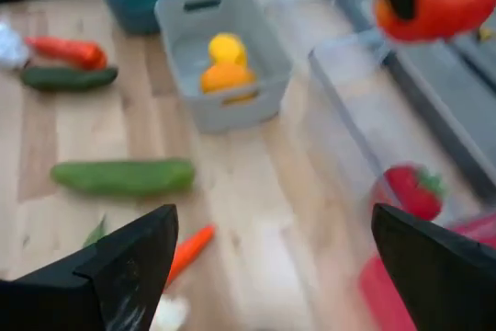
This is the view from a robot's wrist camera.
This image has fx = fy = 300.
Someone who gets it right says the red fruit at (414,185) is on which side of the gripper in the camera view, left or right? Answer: right
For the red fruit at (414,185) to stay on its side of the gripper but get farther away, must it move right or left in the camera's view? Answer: right
